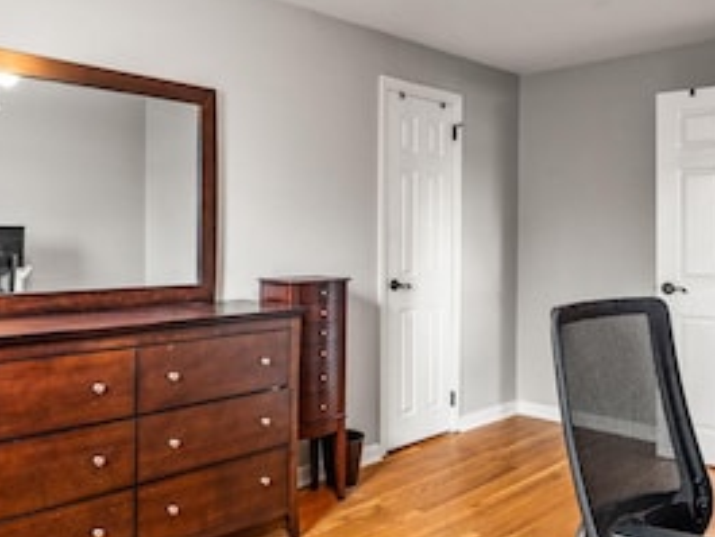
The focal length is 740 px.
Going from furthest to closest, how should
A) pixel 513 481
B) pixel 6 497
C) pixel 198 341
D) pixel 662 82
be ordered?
pixel 662 82 → pixel 513 481 → pixel 198 341 → pixel 6 497

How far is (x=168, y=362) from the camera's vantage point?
2.58 metres

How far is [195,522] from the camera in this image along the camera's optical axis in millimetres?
2693

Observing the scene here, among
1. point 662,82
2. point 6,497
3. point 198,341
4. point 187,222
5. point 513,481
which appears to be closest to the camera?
point 6,497

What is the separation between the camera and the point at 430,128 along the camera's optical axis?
4.50 metres

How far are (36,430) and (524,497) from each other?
91.0 inches

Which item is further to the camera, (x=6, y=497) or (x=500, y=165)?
(x=500, y=165)

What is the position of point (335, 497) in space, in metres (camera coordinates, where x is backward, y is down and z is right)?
(-3.59, 1.09, -0.11)

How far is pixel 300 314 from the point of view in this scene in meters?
3.10

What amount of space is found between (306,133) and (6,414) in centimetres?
207

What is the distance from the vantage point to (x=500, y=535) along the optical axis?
3.15 metres

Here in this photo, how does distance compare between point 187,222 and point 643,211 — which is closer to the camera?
point 187,222

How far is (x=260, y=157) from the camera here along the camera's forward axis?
3508 mm

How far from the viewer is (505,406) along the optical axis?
206 inches

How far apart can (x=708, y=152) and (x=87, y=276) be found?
3.30 metres

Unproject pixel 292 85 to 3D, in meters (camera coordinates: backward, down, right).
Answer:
(-3.65, -0.92, -0.33)

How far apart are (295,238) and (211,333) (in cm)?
106

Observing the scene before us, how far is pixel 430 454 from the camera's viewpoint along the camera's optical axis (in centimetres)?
429

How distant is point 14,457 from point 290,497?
119cm

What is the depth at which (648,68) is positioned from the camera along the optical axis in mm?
4574

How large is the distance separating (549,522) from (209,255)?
6.18 ft

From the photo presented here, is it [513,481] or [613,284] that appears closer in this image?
[513,481]

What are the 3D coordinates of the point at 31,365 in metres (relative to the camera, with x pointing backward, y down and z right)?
(-2.21, 0.29, -0.98)
